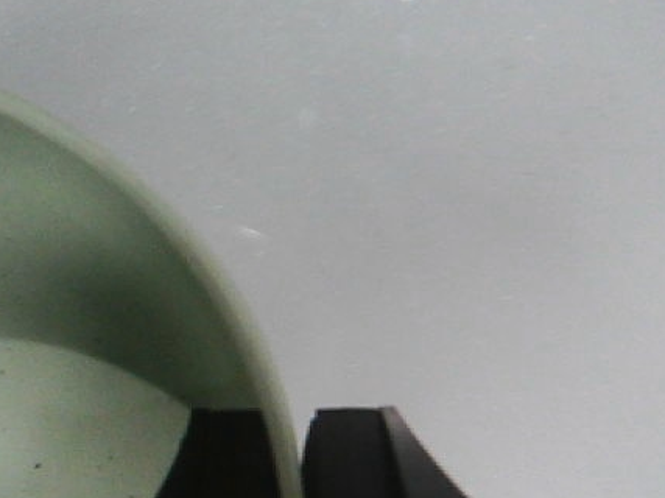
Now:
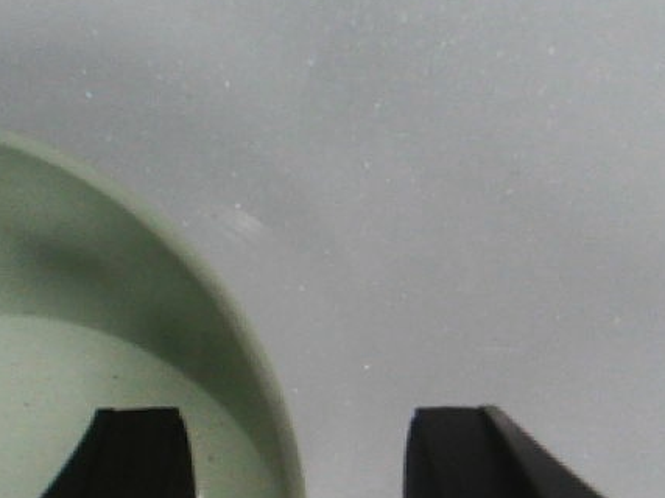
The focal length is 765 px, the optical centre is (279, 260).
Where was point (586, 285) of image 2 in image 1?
[291, 236]
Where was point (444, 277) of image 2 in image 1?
[195, 239]
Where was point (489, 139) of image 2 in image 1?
[219, 138]
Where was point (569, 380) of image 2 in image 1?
[285, 304]
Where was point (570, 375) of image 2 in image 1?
[286, 300]
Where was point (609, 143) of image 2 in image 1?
[299, 136]
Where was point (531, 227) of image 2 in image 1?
[252, 198]
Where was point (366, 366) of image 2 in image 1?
hidden
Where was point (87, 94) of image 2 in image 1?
out of view
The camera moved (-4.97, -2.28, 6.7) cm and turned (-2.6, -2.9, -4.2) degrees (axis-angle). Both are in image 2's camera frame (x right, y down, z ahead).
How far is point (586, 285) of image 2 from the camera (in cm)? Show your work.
Same point in image 1: (291, 236)
Lens distortion: small
With the camera's turn undone = (291, 236) rotated by (2.6, 2.9, 4.2) degrees = (333, 203)
Parallax in x = 333 - 586 = -253 px
Pixels from centre = 333 - 279 = 54 px
Depth = (focal length · move right - pixels from centre · move ahead) / parallax = (765 · (-4.97) - 54 · 6.7) / (-253) = (-3802.05 - 361.8) / (-253) = -4163.85 / (-253) = 16.5 cm
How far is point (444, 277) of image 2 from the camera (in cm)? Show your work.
Same point in image 1: (195, 239)
Lens distortion: small
With the camera's turn undone = (195, 239) rotated by (2.6, 2.9, 4.2) degrees = (237, 200)
Parallax in x = 237 - 444 = -207 px
Pixels from centre = 237 - 279 = -42 px
Depth = (focal length · move right - pixels from centre · move ahead) / parallax = (765 · (-4.97) - (-42) · 6.7) / (-207) = (-3802.05 - (-281.4)) / (-207) = -3520.65 / (-207) = 17.0 cm
